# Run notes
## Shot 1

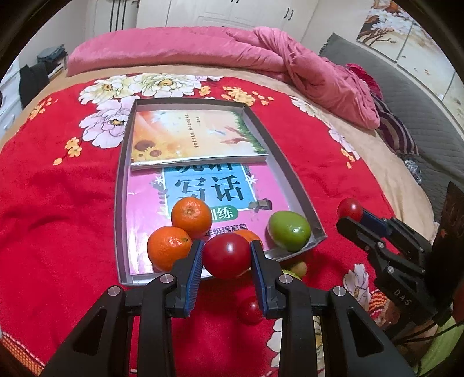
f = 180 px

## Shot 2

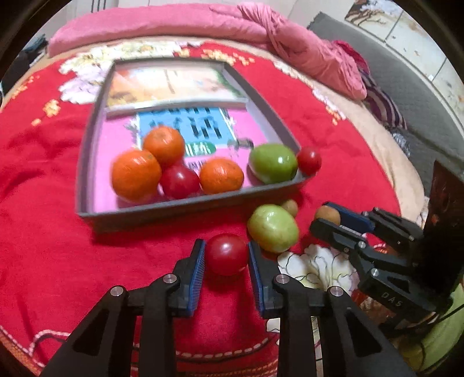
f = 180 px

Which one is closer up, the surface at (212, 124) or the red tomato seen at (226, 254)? the red tomato seen at (226, 254)
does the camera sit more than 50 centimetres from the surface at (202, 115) nope
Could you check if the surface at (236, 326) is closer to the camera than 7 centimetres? nope
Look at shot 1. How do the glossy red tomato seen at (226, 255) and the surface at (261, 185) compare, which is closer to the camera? the glossy red tomato seen at (226, 255)
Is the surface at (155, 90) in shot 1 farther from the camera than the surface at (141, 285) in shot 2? yep
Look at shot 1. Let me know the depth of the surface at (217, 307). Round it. 15 centimetres
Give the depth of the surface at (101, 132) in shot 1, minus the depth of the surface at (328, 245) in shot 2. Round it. 4 centimetres
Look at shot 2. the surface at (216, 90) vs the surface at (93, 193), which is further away the surface at (216, 90)
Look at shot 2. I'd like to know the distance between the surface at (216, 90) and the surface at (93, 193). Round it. 23 centimetres
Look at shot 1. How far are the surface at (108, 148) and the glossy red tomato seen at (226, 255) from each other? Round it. 23 centimetres
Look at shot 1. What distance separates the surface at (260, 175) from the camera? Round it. 26 centimetres
